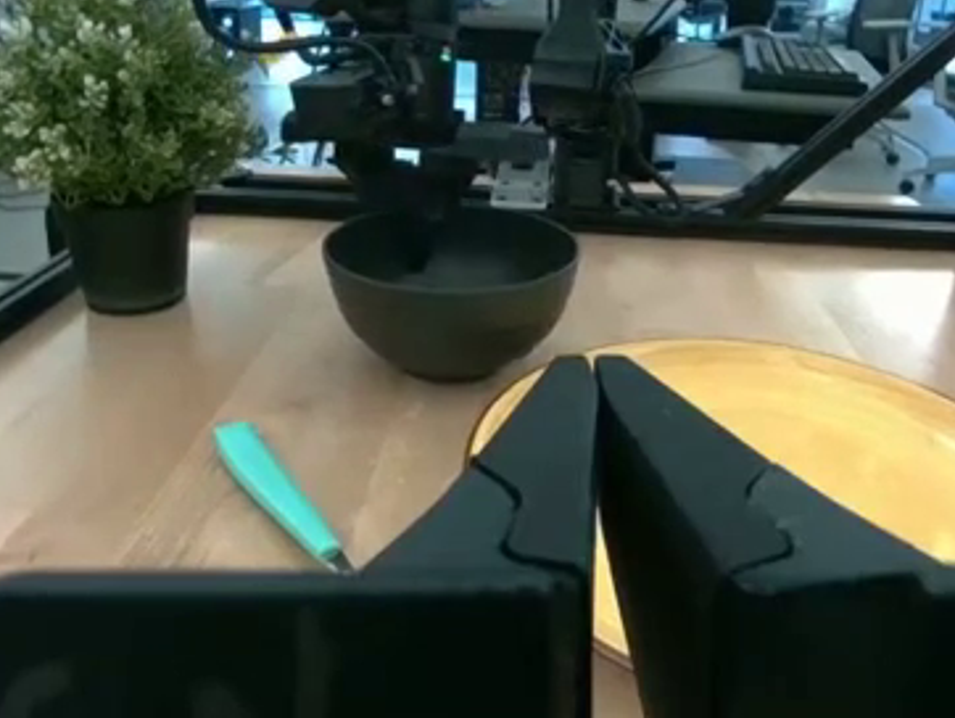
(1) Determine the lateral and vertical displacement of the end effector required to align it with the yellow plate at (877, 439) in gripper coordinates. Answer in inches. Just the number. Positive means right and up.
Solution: (6.8, -7.2)
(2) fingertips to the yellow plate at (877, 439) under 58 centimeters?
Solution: yes
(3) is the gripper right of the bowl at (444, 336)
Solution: yes
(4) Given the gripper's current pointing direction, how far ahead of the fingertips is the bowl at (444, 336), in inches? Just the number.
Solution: 12.3
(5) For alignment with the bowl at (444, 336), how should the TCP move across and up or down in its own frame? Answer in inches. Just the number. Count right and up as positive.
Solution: (-2.0, -5.6)
